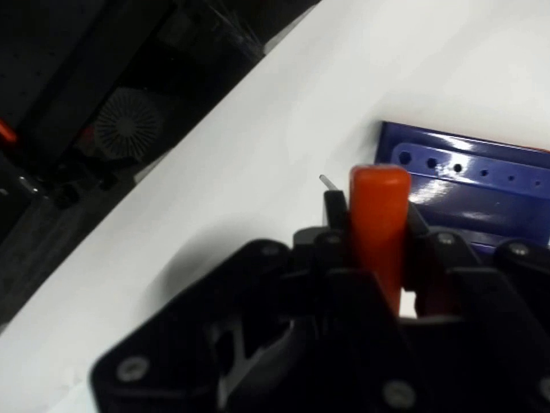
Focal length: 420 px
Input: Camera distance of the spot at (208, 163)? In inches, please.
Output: The depth is 16.7 inches.
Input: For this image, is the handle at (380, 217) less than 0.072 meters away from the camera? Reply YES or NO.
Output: NO
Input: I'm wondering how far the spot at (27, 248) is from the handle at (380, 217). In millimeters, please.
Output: Just about 1449 millimeters.
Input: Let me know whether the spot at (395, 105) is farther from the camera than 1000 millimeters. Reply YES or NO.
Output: NO
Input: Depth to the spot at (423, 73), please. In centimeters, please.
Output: Approximately 39.6 centimeters.
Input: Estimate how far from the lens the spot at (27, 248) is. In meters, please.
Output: The camera is 1.341 meters from the spot at (27, 248).
